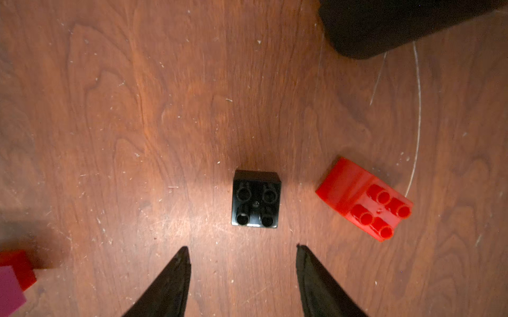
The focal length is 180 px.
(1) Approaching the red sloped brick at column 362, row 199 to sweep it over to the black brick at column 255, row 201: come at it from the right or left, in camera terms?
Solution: Right
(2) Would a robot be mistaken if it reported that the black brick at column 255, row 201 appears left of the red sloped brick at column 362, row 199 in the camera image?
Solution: No
